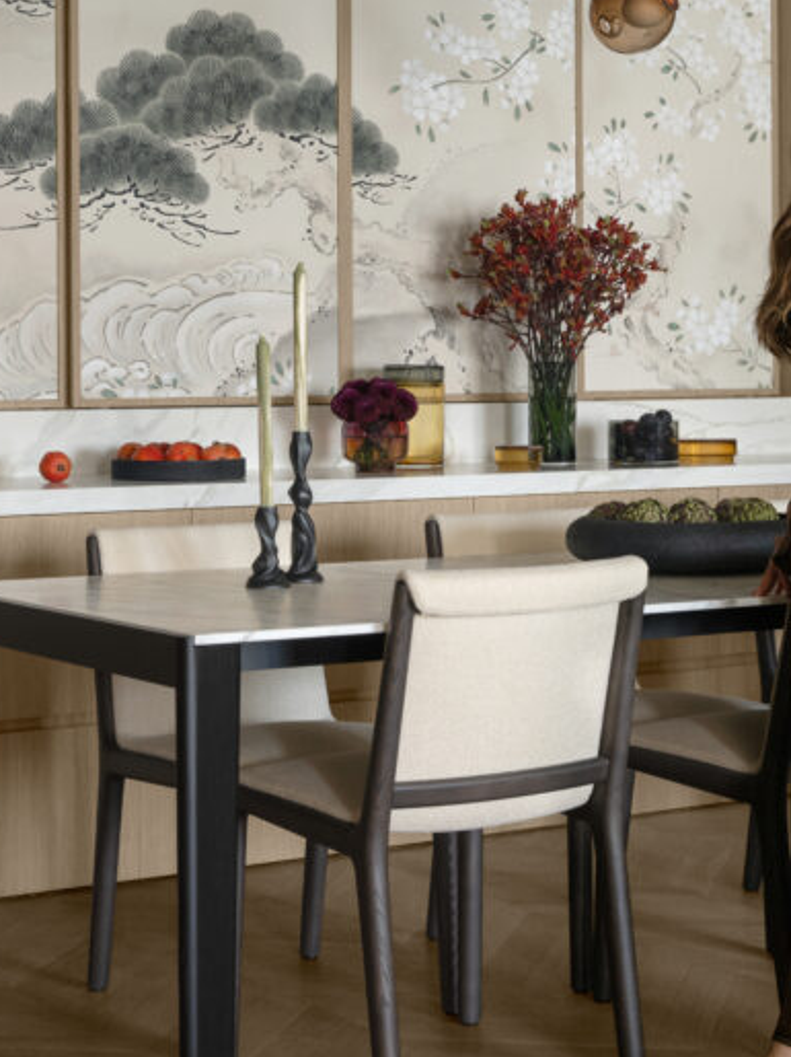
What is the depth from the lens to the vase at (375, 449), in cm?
601.3
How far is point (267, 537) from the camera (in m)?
4.131
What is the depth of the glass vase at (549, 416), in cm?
637.2
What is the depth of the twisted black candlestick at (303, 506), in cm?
423.1
